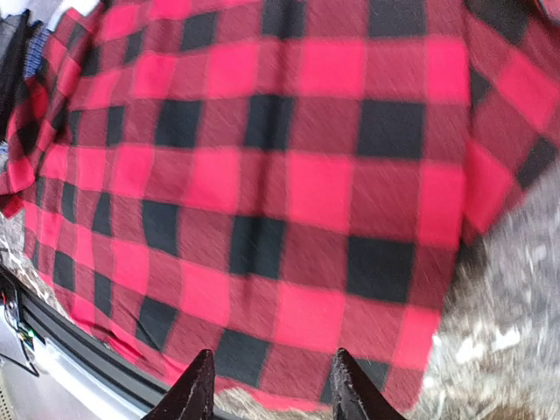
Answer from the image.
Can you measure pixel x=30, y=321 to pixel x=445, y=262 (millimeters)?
It comes to 538 mm.
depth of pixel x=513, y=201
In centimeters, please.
About 13 cm.
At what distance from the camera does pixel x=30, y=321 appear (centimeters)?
Roughly 34 cm from the viewpoint.
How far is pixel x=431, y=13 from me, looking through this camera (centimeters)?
Around 14 cm.
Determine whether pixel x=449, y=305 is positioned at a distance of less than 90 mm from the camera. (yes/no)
no
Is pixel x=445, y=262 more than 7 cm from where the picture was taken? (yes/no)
yes
